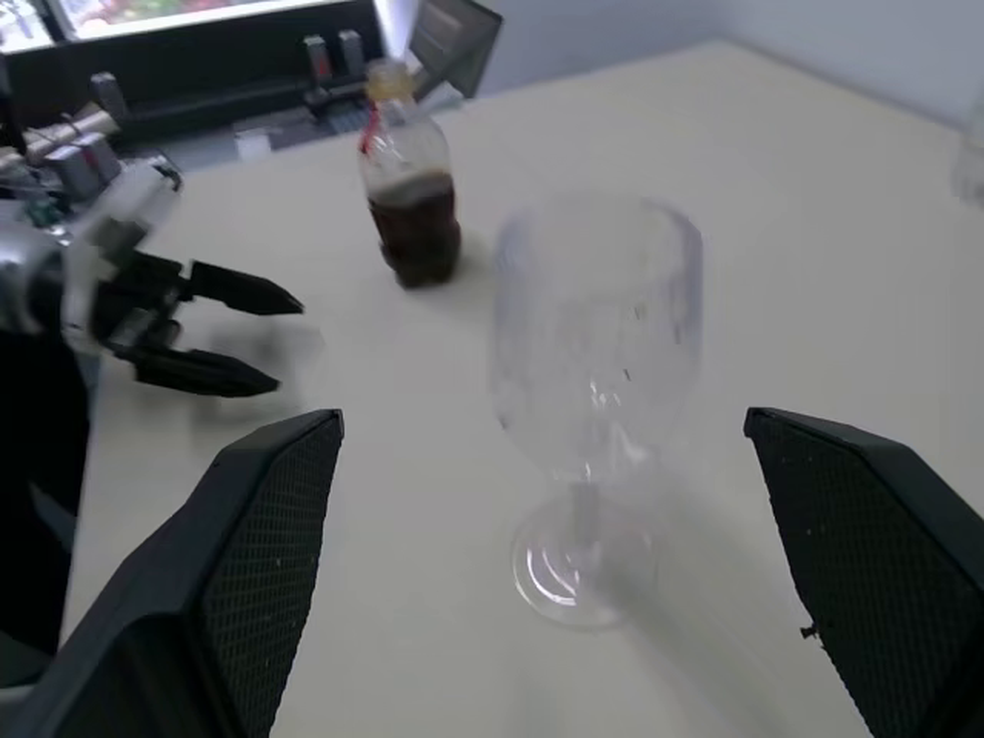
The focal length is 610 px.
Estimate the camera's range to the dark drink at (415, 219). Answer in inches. 16.3 in
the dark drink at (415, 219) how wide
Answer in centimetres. 5.5 cm
